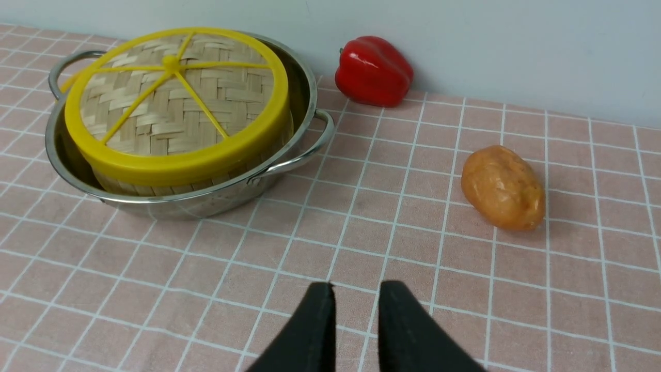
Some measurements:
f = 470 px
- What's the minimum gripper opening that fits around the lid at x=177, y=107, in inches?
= 8.5
